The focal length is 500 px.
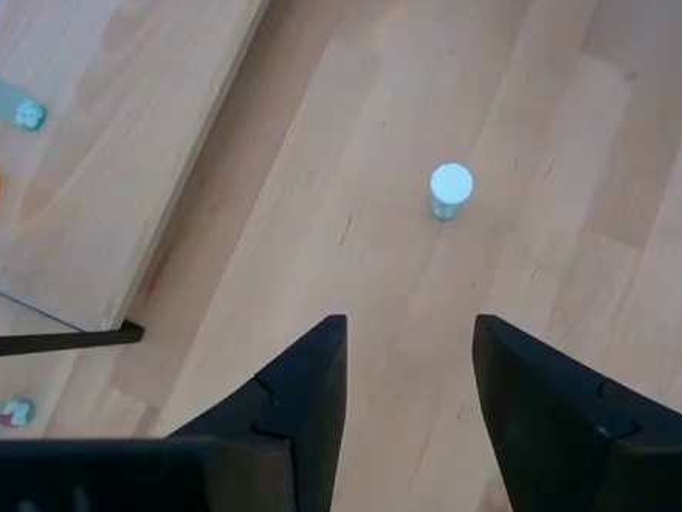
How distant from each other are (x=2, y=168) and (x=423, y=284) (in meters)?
0.32

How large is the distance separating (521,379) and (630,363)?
328 millimetres

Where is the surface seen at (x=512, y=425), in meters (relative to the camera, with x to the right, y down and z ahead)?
(0.028, 0.028, 0.081)

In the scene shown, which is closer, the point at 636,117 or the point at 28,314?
the point at 636,117

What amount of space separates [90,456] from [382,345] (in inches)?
13.43

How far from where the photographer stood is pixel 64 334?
30.4 cm

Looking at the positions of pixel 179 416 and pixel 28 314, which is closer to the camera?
pixel 179 416

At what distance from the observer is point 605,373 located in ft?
1.14

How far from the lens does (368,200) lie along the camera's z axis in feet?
1.27

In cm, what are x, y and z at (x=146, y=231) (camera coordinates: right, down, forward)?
(-13.5, -1.7, 35.5)

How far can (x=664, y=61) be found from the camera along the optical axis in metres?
0.37

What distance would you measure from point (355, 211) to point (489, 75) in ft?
0.49

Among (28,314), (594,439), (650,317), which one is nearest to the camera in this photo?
(594,439)

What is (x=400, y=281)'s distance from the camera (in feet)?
1.23

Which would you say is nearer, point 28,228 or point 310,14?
point 28,228

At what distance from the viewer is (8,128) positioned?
380 millimetres

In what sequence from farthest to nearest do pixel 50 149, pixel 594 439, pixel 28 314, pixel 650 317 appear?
pixel 28 314
pixel 50 149
pixel 650 317
pixel 594 439

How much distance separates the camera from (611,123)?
0.37 meters

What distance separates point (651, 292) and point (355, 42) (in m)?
0.30

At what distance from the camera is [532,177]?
1.225 feet

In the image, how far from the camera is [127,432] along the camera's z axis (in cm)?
38.2

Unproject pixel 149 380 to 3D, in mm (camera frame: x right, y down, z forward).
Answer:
(-145, 95, 386)

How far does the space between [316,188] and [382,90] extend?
9.4 centimetres
